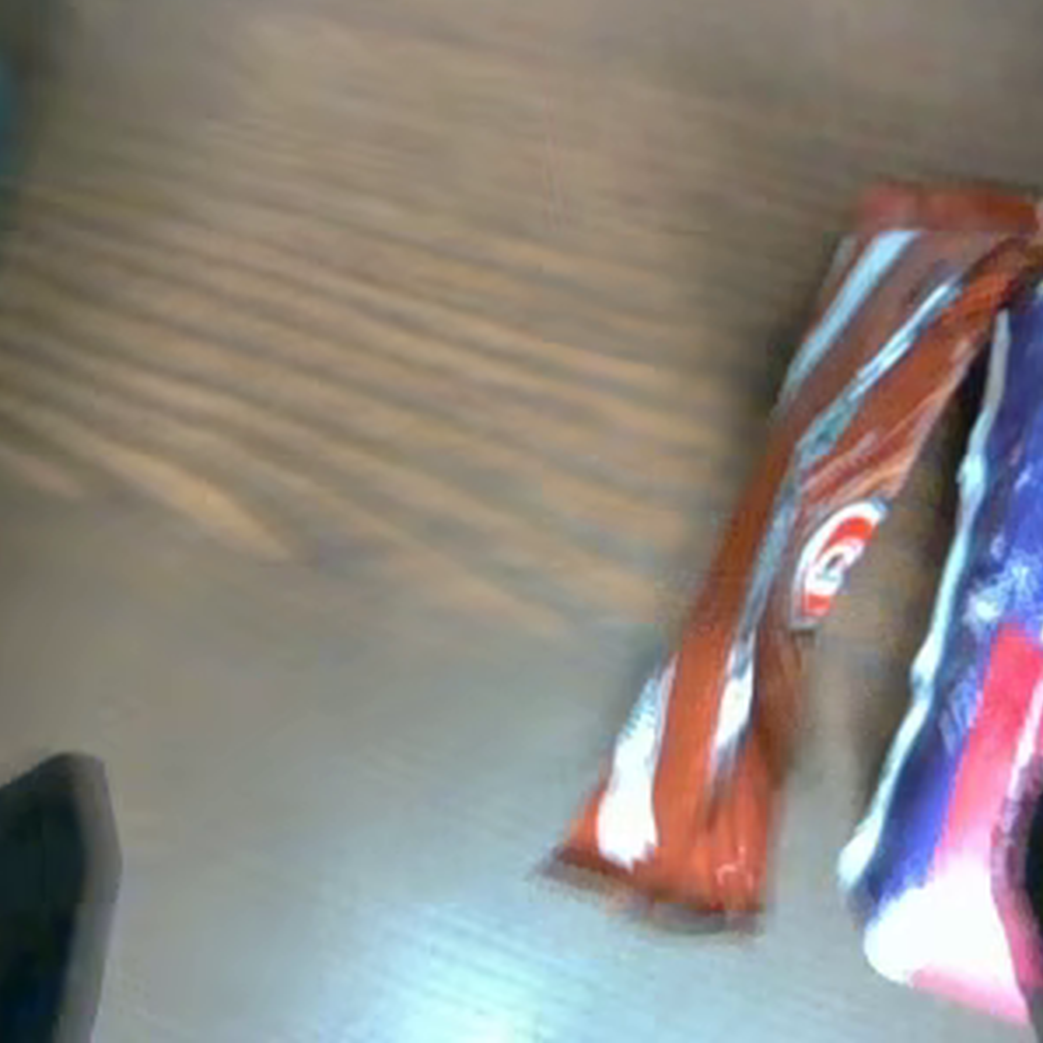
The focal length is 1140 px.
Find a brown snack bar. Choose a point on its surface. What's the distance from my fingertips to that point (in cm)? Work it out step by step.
Where the fingertips would meet: pixel (542, 818), depth: about 9.5 cm
Brown snack bar: pixel (943, 250), depth: about 24.4 cm
Forward = object depth - fingertip depth = 24.4 - 9.5 = 14.9 cm
Right of the fingertips: about 8.5 cm
Down from the fingertips: about -6.9 cm
Total distance = sqrt(forward^2 + right^2 + down^2) = sqrt(14.9^2 + 8.5^2 + (-6.9)^2) = 18.5 cm
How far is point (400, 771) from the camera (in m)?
0.275
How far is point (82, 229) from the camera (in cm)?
32.2
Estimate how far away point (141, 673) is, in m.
0.293
